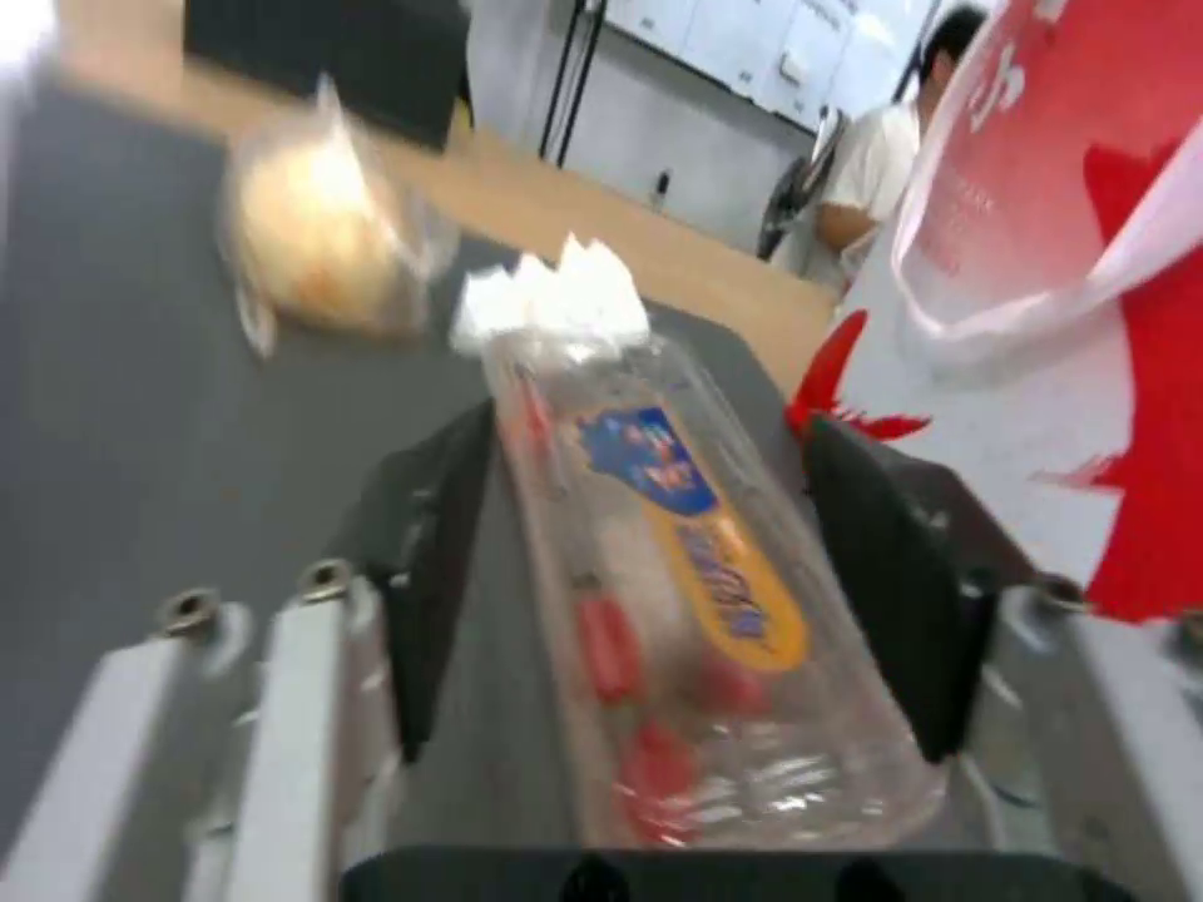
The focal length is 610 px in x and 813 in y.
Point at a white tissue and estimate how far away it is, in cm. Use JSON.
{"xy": [583, 298], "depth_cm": 30.8}
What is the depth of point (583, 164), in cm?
304.1
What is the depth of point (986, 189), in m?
0.27
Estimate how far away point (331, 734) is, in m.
0.06
